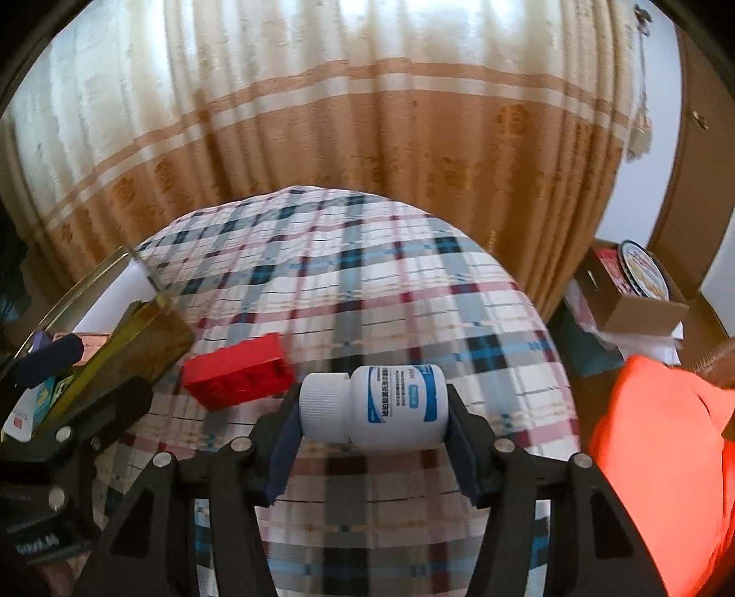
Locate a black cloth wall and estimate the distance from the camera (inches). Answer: I can't find the black cloth wall in this picture.
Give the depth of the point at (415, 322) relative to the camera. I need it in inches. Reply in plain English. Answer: Along the camera's viewing axis, the point at (415, 322) is 7.0 in out.
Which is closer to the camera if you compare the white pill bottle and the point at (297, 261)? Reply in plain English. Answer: Between the white pill bottle and the point at (297, 261), the one more in the foreground is the white pill bottle.
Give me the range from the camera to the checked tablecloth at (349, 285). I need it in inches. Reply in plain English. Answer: The checked tablecloth at (349, 285) has a depth from the camera of 8.3 in.
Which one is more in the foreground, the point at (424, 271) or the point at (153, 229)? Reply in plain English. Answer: For the point at (424, 271) versus the point at (153, 229), closer to the camera is the point at (424, 271).
